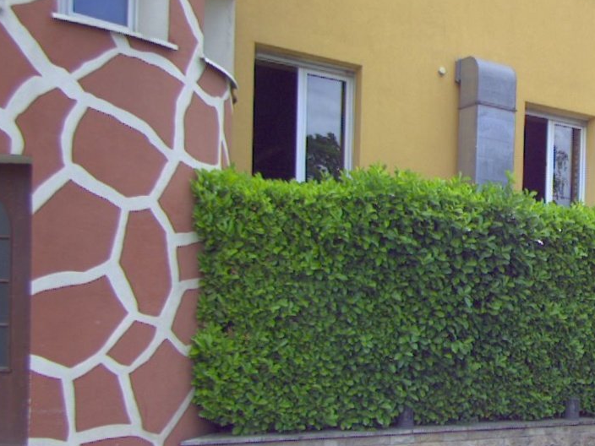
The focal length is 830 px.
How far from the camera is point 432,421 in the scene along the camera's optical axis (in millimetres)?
7858

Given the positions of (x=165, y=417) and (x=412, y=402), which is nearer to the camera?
(x=165, y=417)

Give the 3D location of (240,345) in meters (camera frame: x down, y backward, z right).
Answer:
(1.01, -7.34, -0.47)

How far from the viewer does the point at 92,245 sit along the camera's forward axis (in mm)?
6634

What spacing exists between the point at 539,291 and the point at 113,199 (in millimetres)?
4203

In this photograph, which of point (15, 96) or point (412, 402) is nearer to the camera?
point (15, 96)

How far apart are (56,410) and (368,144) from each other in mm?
5289

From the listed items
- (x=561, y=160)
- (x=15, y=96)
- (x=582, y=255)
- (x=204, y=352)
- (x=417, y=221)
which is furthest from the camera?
(x=561, y=160)

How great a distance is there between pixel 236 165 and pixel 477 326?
8.81ft

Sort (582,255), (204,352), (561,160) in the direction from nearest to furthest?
(204,352)
(582,255)
(561,160)

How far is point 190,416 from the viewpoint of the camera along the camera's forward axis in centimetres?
726

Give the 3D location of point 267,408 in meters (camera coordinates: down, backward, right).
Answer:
(1.55, -7.36, -0.26)

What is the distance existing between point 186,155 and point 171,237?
681mm

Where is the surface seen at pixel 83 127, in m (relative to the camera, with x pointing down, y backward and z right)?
(-0.64, -6.70, -1.50)

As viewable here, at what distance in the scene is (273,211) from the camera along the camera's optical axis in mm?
7443

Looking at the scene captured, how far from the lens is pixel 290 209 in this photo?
7.52 meters

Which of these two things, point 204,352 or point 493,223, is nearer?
point 204,352

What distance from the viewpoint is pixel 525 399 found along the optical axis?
27.4 ft

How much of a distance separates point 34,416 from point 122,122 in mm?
2154

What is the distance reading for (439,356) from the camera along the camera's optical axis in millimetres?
7813

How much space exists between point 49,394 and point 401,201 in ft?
10.8

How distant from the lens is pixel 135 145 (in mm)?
6925

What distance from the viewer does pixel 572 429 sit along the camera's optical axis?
8389 millimetres
